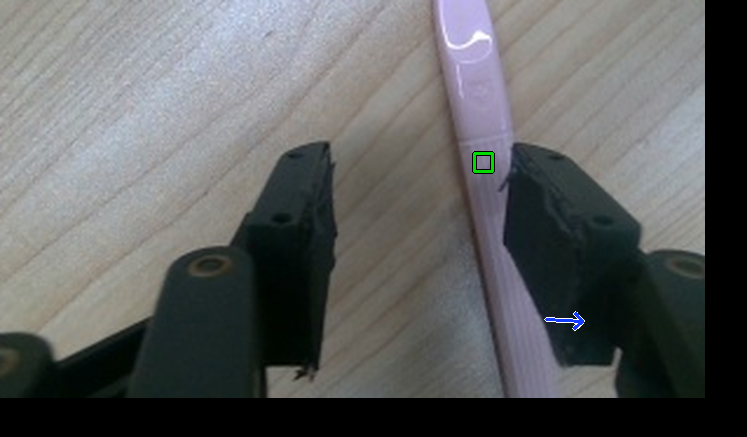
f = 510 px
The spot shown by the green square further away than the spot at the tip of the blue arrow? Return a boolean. True
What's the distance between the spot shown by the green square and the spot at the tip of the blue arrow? 5.3 cm
